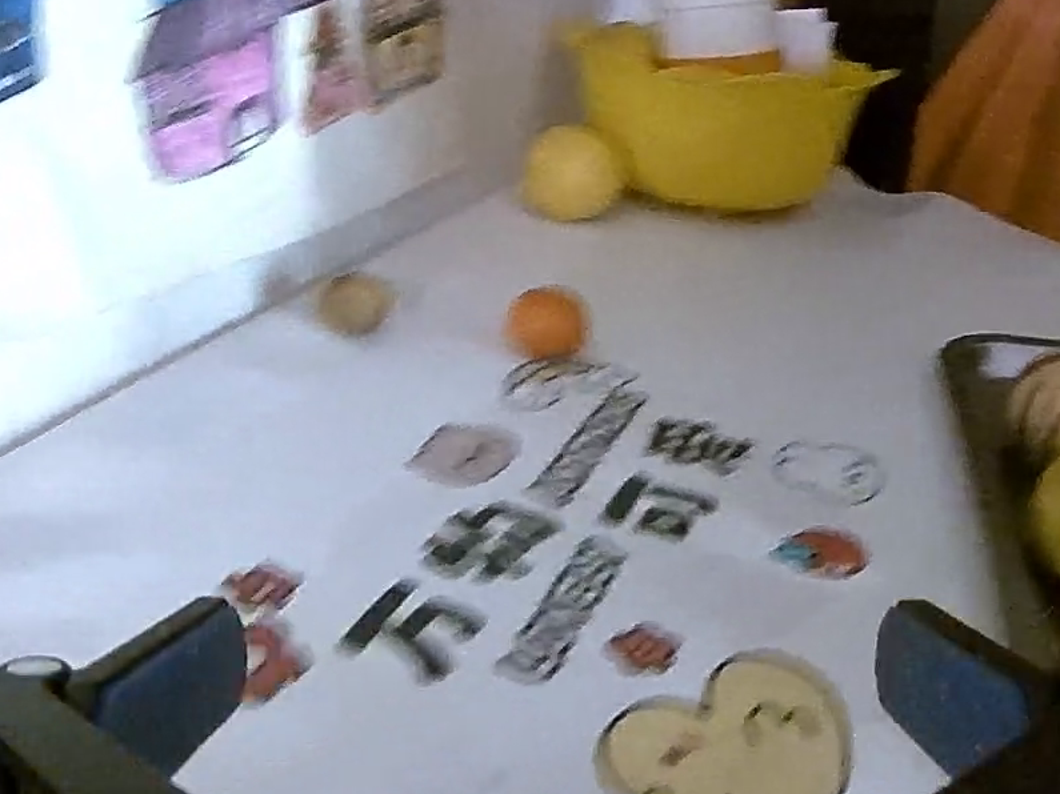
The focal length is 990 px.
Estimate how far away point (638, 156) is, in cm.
59.8
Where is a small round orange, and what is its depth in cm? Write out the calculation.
Location: (548, 325)
Edges: (507, 323), (588, 323)
Apparent span = 588 - 507 = 81 px
Physical span: about 3.4 cm
Depth = focal length * physical span / apparent span = 990 * 3.4 / 81 = 41.6 cm
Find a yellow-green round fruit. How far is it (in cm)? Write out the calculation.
Location: (570, 175)
Edges: (524, 173), (624, 173)
Apparent span = 624 - 524 = 100 px
Physical span: about 5.9 cm
Depth = focal length * physical span / apparent span = 990 * 5.9 / 100 = 58.4 cm
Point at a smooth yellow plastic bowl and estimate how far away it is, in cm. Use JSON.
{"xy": [703, 139], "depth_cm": 57.2}
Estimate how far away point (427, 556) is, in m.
0.29
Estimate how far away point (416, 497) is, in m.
0.32
